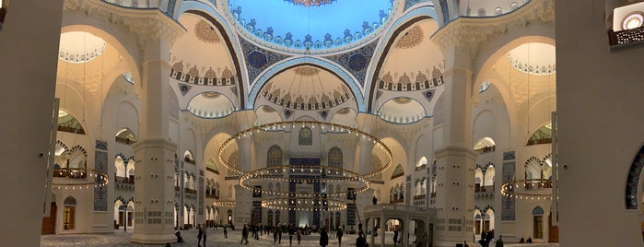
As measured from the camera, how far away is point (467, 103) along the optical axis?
20.3 meters

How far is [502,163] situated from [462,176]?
8.33m

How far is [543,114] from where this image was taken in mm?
26094

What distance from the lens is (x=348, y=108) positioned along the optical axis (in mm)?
41500

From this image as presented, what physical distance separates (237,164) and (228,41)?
1315cm

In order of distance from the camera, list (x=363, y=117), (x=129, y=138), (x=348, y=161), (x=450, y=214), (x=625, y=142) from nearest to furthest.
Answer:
1. (x=625, y=142)
2. (x=450, y=214)
3. (x=129, y=138)
4. (x=363, y=117)
5. (x=348, y=161)

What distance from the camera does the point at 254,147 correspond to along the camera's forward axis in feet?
138

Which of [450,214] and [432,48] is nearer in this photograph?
[450,214]

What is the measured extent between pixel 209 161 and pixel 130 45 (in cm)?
2299

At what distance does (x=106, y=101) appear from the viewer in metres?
27.2

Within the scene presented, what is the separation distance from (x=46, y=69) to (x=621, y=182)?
30.5 feet

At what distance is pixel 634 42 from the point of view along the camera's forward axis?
8.57 meters

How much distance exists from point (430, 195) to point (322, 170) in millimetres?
9528

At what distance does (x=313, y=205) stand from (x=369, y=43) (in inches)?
527

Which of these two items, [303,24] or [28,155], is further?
[303,24]

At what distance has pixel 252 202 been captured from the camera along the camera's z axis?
40.7m

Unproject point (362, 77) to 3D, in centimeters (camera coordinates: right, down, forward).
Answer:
(258, -290, 3597)

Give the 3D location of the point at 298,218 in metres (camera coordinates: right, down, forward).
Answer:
(-1.73, 7.17, 42.50)

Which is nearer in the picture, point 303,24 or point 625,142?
point 625,142

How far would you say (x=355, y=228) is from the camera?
40.8 meters

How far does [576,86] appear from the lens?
30.8ft

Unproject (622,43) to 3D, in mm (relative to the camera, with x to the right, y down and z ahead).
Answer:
(4639, -1231, 8734)

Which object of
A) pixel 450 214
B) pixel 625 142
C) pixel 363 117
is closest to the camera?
pixel 625 142
